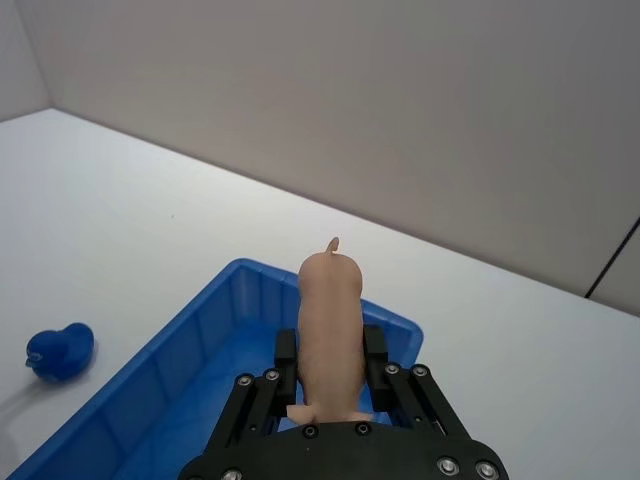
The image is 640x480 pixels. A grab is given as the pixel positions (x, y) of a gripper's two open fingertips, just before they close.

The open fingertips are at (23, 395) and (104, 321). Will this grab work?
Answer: Yes

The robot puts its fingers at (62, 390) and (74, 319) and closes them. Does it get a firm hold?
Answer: Yes

